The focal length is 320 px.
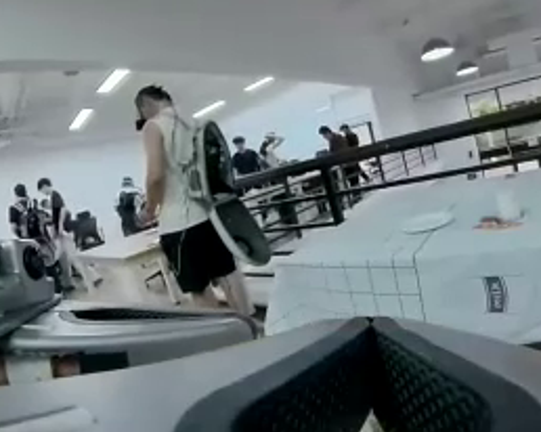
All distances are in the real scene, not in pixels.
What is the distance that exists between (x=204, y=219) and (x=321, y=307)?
1120 millimetres

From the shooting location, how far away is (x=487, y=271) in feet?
1.679

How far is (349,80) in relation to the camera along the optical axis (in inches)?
171.86

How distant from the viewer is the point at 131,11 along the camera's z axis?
7.728 ft

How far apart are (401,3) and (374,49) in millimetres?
896

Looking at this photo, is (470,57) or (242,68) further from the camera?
(470,57)

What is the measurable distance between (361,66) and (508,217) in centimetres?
469.7

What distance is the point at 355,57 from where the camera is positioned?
4.402m

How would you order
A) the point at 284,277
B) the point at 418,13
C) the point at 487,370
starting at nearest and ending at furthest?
the point at 487,370, the point at 284,277, the point at 418,13

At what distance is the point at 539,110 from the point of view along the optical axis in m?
0.977

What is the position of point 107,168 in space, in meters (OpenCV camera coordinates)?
(-2.442, -0.626, 4.768)

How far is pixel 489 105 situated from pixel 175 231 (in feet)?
18.974

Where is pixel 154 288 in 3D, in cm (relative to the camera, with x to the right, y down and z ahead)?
(-124.7, 77.2, 352.2)

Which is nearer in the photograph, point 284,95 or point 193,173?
point 193,173

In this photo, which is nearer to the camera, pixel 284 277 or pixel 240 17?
pixel 284 277

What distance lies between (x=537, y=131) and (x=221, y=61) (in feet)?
18.358

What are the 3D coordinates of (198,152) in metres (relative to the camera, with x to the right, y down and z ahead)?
(-0.400, -0.336, 1.756)

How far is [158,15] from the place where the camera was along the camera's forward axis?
2.514m

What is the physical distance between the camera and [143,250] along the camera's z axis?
6.680 feet

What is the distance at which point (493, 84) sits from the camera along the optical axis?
14.905 feet

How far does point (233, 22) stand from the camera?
118.44 inches

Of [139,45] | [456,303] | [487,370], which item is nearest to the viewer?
[487,370]

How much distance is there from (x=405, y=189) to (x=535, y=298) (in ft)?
2.951
